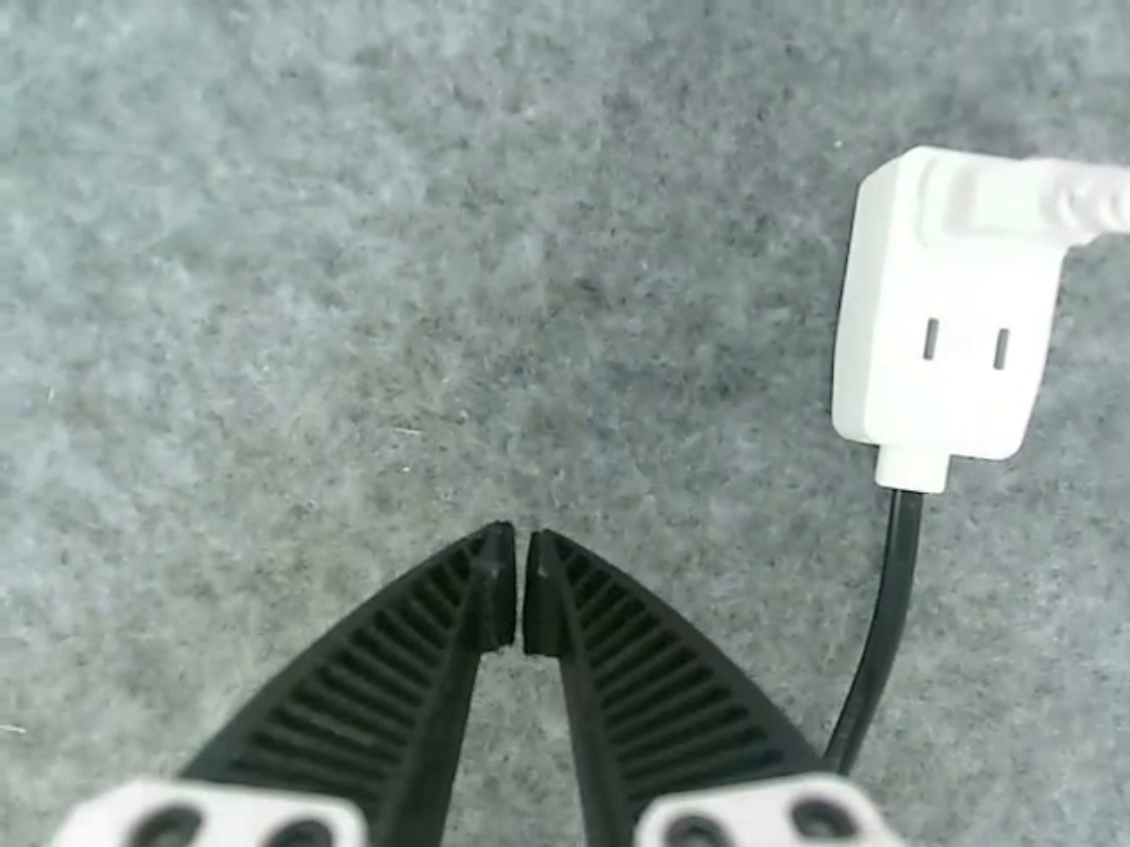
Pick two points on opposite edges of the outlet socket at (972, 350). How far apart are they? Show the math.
Real size ≈ 4.8 cm
Edge pixels: (960, 455), (997, 157)
Size in the image = √((997 − 960)² + (455 − 157)²) = 300 px
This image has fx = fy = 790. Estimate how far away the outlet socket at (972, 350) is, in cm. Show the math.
Distance from the camera = focal length × real size ÷ size in the image = 790 × 4.8 ÷ 300 = 12.6 cm
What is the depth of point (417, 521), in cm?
14.8
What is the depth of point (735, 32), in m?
0.147
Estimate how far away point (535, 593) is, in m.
0.123
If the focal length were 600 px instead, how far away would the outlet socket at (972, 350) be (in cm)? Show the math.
Distance from the camera = focal length × real size ÷ size in the image = 600 × 4.8 ÷ 300 = 9.6 cm
